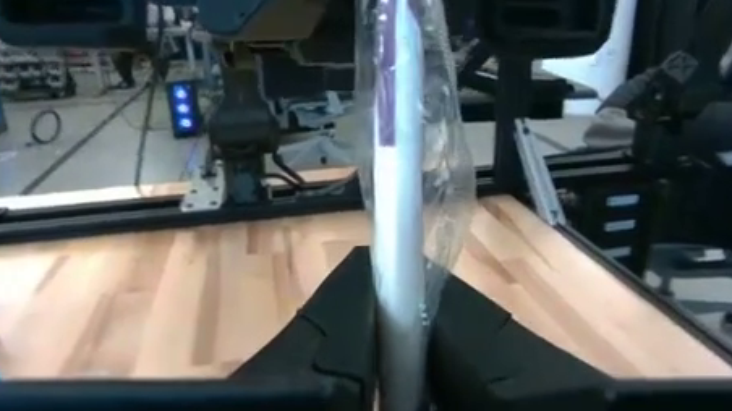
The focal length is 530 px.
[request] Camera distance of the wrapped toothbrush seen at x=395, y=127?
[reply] It's about 86mm away.
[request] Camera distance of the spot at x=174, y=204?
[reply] It's about 689mm away.
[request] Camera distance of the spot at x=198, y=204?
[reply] It's about 673mm away.
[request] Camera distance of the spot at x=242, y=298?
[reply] It's about 512mm away.
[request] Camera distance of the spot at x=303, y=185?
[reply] It's about 731mm away.
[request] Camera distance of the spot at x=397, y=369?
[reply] It's about 82mm away.
